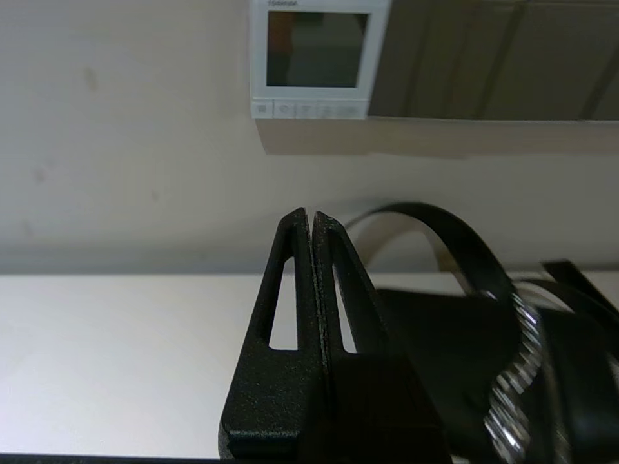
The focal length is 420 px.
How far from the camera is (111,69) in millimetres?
297

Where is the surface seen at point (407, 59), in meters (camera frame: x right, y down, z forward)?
(0.067, -0.120, 0.299)

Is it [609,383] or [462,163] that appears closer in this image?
[609,383]

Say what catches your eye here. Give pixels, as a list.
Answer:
- wall [311, 213]

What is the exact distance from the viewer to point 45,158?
1.121ft

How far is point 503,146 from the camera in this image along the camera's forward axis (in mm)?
375

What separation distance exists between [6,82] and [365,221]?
0.326m

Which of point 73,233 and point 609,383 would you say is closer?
point 609,383

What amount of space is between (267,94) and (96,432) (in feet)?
0.927

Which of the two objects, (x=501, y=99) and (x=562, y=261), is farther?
(x=562, y=261)

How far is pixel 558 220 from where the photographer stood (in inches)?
17.53

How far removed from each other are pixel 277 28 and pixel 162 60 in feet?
0.293

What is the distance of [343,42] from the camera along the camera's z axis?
0.933 feet

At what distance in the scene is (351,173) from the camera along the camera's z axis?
1.254ft

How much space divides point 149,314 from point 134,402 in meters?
0.081

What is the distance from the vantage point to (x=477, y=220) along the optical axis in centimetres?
43.8

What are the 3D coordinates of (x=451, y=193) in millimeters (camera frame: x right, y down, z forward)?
(134, -37, 409)

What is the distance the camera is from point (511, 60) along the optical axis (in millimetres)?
306
